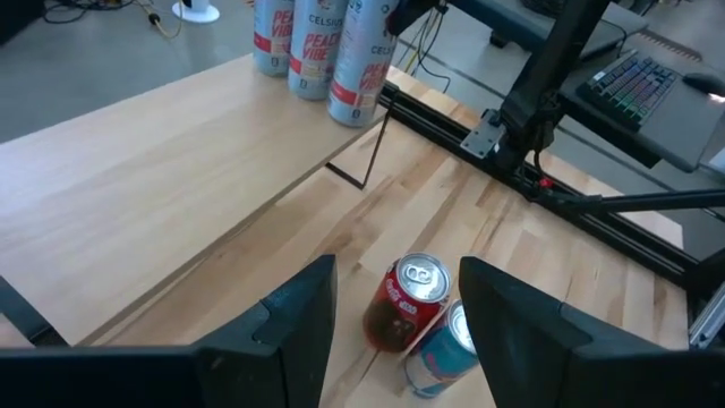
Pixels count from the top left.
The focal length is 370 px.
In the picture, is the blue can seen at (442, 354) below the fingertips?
yes

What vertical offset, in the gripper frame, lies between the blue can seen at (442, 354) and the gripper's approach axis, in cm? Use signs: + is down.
+17.7

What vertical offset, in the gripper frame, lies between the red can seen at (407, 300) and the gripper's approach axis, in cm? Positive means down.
+13.9

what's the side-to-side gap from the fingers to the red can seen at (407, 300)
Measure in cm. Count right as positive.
+2.7

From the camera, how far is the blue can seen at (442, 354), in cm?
32.3

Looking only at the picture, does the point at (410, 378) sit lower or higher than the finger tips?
lower

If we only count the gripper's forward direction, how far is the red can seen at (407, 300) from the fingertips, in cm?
18.9

